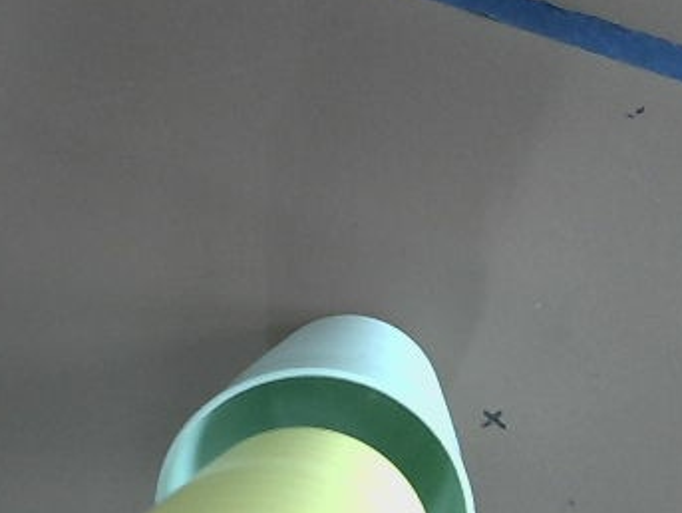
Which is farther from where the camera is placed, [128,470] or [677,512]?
[128,470]

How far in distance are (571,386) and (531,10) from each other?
117 millimetres

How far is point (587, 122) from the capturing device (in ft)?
0.89

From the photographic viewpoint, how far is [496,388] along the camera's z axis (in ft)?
0.96

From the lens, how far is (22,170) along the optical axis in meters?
0.30

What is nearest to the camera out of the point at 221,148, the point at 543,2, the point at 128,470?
the point at 543,2

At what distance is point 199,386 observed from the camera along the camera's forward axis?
30.6cm

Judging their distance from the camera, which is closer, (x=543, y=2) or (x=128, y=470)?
(x=543, y=2)

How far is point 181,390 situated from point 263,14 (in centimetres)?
12.5

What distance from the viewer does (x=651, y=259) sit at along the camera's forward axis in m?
0.28

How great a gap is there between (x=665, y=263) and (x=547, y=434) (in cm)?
6.6

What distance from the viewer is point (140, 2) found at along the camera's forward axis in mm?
281

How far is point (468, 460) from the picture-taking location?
300mm

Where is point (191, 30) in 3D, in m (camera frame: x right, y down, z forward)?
(-0.046, -0.069, 0.281)

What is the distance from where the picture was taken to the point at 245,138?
0.29 metres

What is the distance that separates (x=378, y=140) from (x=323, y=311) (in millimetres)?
58

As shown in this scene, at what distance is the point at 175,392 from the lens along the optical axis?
30.7 cm

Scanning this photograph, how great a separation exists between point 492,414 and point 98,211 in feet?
0.47

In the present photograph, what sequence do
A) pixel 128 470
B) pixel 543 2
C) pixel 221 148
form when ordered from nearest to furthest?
1. pixel 543 2
2. pixel 221 148
3. pixel 128 470

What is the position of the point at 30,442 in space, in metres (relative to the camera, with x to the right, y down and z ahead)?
(-0.106, 0.063, 0.318)

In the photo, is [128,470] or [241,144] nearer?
[241,144]

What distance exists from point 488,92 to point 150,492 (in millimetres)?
174

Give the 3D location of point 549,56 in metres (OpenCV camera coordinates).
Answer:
(0.062, -0.059, 0.270)
